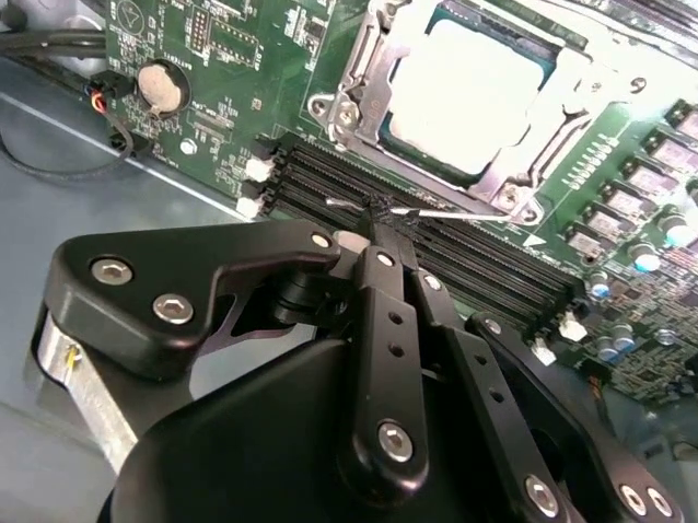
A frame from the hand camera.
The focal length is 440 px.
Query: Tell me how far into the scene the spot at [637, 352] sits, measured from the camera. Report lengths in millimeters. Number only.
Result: 198
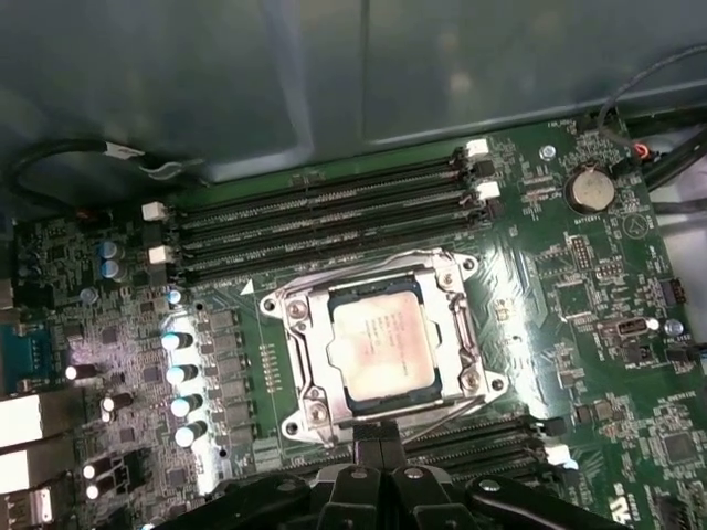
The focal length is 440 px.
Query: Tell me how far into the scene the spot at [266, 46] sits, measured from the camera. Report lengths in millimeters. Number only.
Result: 130
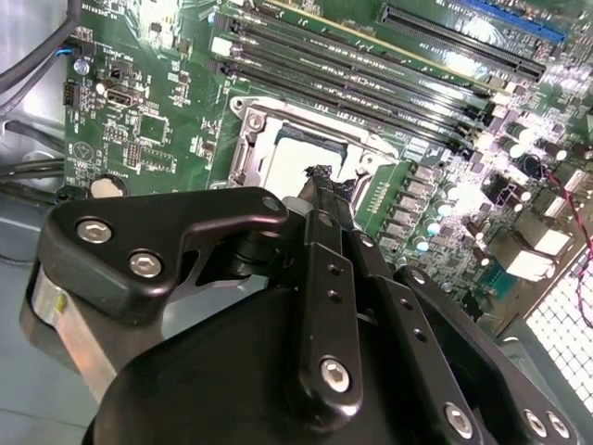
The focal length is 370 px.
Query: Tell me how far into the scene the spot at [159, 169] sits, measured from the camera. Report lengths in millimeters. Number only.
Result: 230
